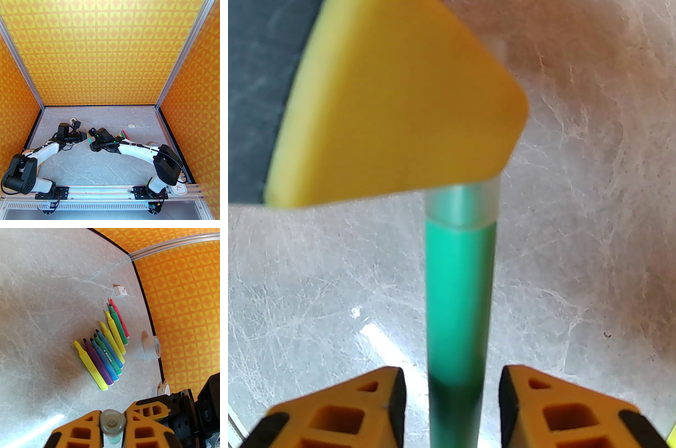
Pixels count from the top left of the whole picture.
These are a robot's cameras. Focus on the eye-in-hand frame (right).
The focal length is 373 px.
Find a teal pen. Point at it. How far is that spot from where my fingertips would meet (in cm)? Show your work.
Where the fingertips would meet: pixel (451, 369), depth ≈ 9.0 cm
Teal pen: pixel (460, 319), depth ≈ 7.6 cm
Ahead = object depth - fingertip depth = 7.6 - 9.0 = -1.4 cm
Right of the fingertips ≈ 0.2 cm
Down from the fingertips ≈ -2.0 cm
Straight-line distance = sqrt(ahead^2 + right^2 + down^2) = sqrt((-1.4)^2 + 0.2^2 + (-2.0)^2) = 2.4 cm
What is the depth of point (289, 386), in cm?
21.5
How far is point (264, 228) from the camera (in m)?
0.256
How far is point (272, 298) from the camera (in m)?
0.238
